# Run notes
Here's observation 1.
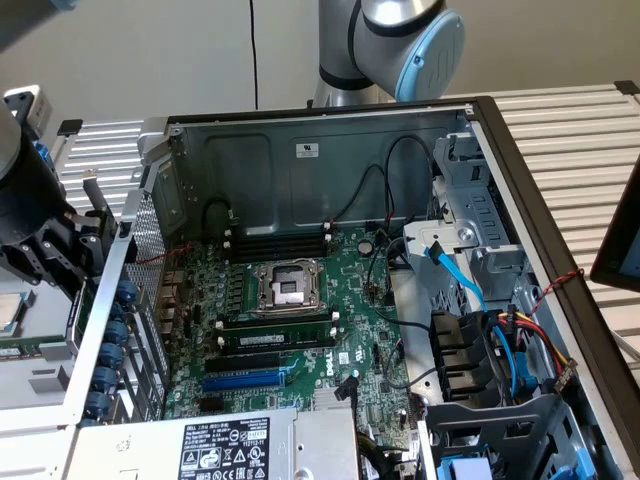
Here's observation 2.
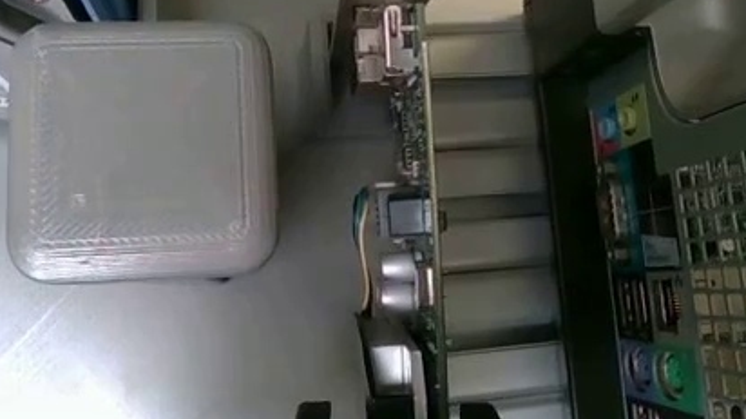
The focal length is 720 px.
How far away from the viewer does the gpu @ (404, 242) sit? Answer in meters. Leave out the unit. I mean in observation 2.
0.143
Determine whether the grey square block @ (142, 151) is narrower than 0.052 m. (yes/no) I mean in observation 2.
Yes.
